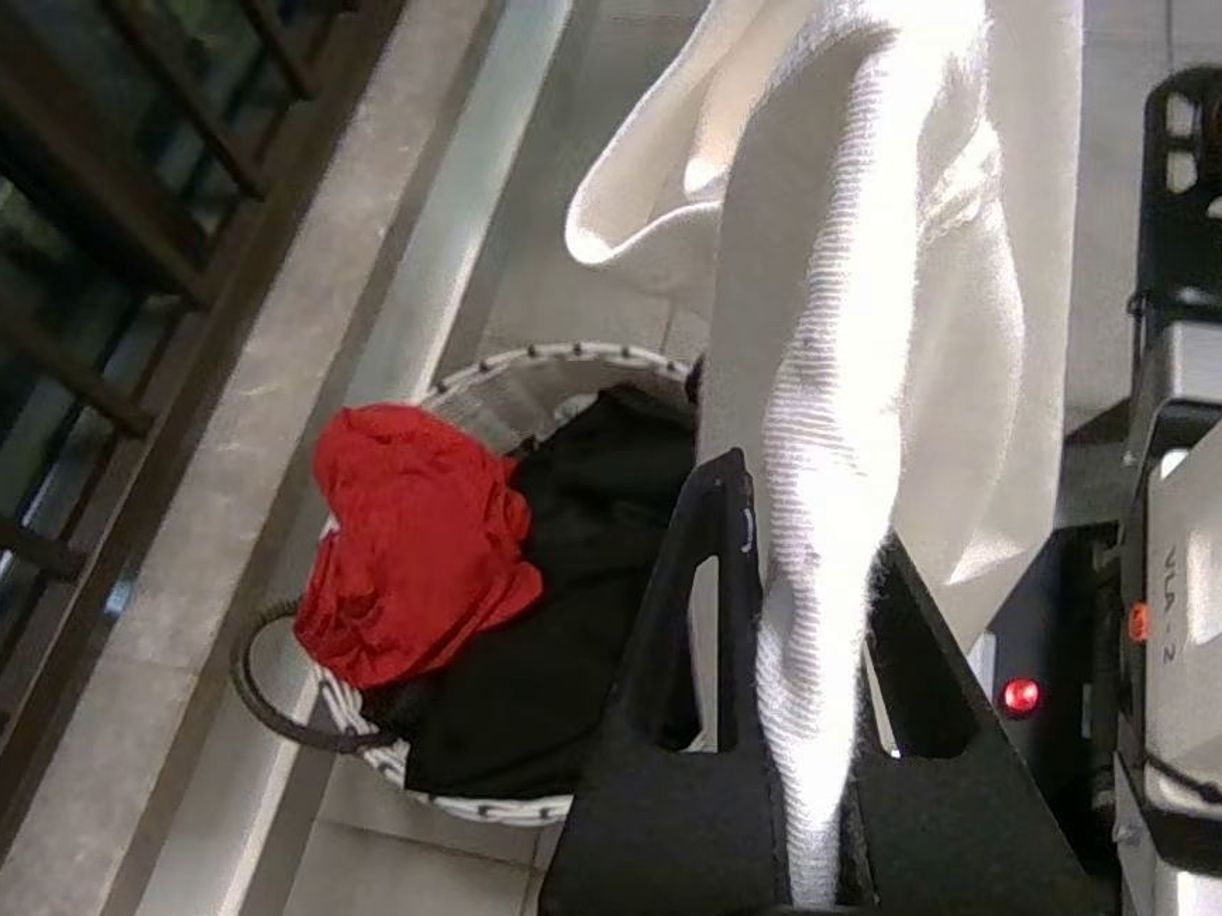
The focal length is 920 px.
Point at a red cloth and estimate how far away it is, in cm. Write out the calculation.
Position in the image: (424, 579)
Opposite edges: (410, 675), (438, 420)
Apparent size = √((438 − 410)² + (675 − 420)²) = 257 px
Physical size ≈ 18.0 cm
Depth = focal length × physical size / apparent size = 920 × 18.0 / 257 = 64.4 cm
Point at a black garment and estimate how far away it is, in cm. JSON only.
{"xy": [499, 716], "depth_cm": 62.1}
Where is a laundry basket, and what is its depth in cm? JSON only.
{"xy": [512, 396], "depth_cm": 71.7}
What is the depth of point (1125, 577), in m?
0.52
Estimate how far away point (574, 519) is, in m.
0.66
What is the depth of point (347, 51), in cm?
88.0
